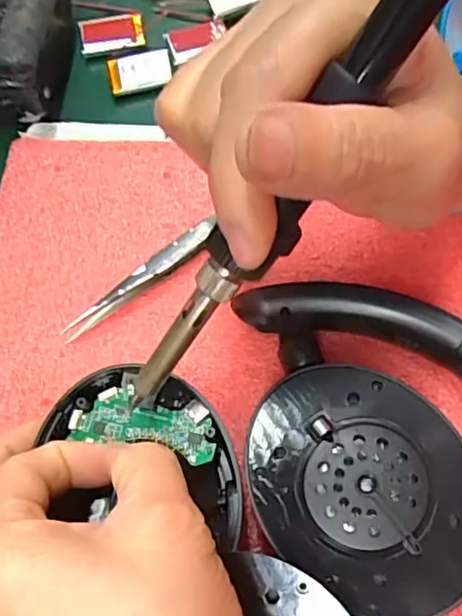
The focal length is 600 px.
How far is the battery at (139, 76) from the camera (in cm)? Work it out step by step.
Endpoints: (108, 79), (172, 66)
Actual size: about 3.2 cm
Size in pixels = sqrt((172 - 108)^2 + (79 - 66)^2) = 65 px
Distance from the camera = focal length * actual size / size in pixels = 600 * 3.2 / 65 = 29.5 cm
